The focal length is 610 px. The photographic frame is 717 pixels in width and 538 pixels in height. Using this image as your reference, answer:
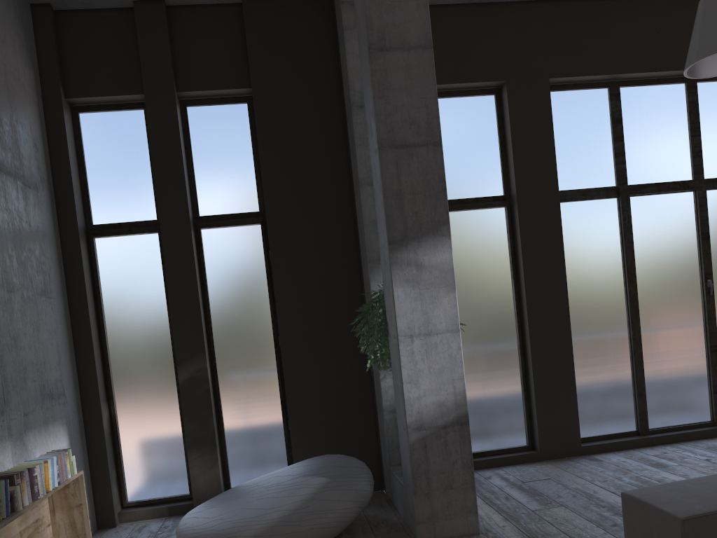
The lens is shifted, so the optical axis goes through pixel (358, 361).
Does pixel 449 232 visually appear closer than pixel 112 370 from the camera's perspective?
Yes

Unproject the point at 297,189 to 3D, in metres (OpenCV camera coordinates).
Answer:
(-0.62, -1.75, 6.25)

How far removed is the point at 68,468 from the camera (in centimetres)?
474

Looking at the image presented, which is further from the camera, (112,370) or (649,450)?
(649,450)

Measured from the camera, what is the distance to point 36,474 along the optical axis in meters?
4.10

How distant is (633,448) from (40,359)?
6.27 m

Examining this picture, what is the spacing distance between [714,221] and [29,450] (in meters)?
7.68

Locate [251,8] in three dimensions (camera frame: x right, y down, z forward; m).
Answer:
(-1.06, -3.52, 6.12)

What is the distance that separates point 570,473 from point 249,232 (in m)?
4.20

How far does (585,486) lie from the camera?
584 centimetres

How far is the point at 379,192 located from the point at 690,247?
4589 mm

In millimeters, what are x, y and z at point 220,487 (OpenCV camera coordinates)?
(-1402, 1280, 6257)

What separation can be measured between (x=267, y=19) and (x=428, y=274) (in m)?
3.41

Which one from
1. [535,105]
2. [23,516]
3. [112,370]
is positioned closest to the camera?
[23,516]

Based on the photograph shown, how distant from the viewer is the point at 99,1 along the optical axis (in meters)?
5.95

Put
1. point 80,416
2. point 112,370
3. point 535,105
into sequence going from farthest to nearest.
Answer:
point 535,105 > point 112,370 > point 80,416

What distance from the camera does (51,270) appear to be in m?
5.65

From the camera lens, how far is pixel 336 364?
6.36 meters

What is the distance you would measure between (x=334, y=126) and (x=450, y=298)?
261 centimetres

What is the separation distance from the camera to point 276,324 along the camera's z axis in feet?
21.5

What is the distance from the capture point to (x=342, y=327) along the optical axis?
20.8ft

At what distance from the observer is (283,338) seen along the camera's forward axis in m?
6.28

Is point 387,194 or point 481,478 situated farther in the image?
point 481,478
